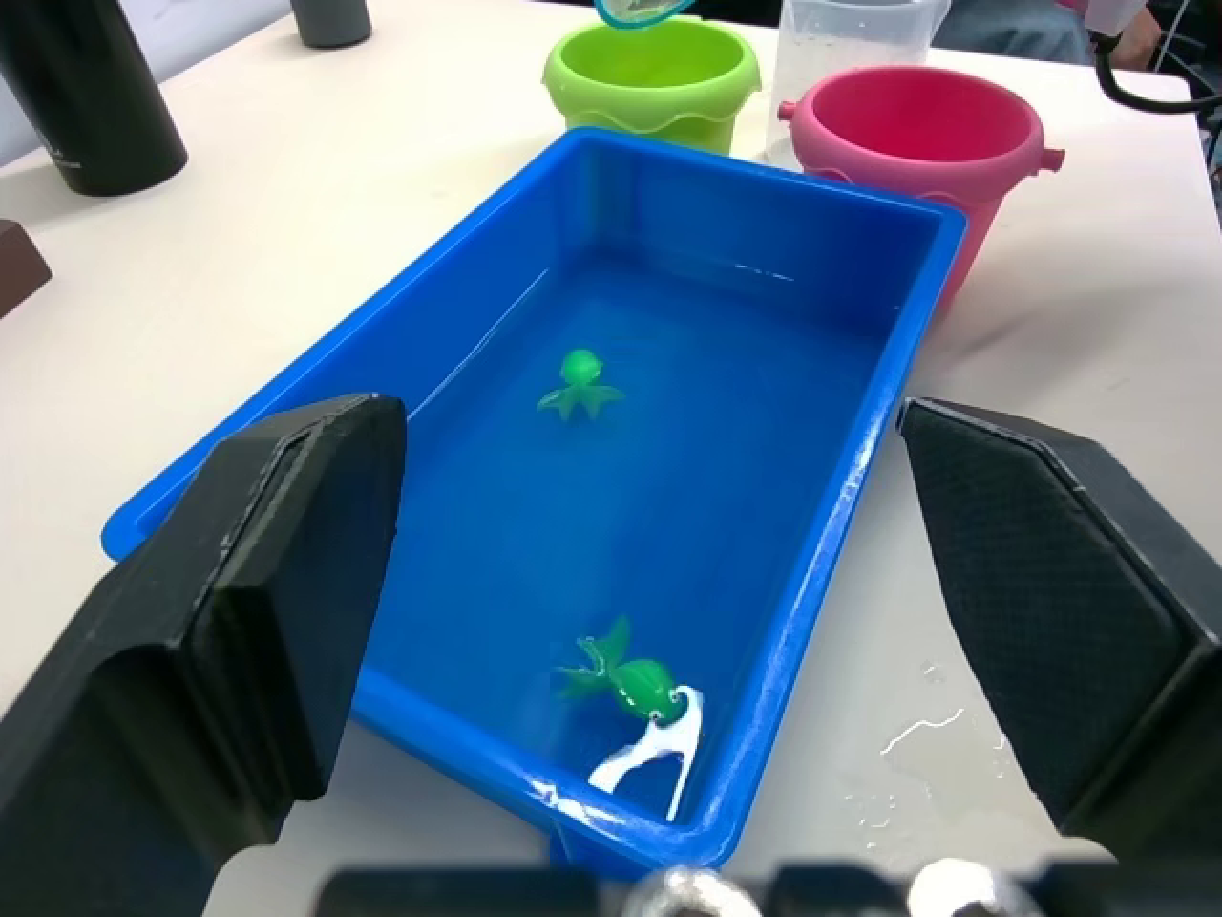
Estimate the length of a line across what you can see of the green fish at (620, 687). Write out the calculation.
Actual size: about 3.1 cm
Edges: (581, 639), (644, 717)
Size in the image = sqrt((644 - 581)^2 + (717 - 639)^2) = 100 px
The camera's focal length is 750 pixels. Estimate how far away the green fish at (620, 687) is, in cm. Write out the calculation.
Distance from the camera = focal length * actual size / size in the image = 750 * 3.1 / 100 = 23.2 cm
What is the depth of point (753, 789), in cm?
15.5
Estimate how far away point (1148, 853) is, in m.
0.061
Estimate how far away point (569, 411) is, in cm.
32.2
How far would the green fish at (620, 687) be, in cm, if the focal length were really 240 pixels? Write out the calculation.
Distance from the camera = focal length * actual size / size in the image = 240 * 3.1 / 100 = 7.4 cm
